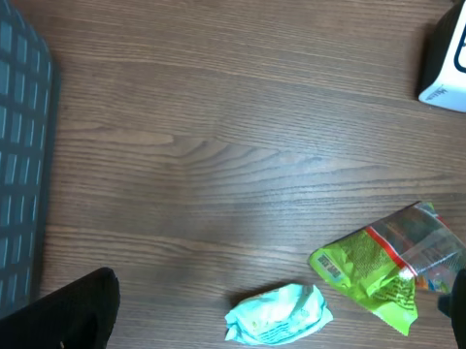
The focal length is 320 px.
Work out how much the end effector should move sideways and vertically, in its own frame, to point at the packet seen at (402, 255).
Right by 14.9cm / down by 18.3cm.
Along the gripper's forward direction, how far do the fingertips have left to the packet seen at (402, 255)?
23.0cm.
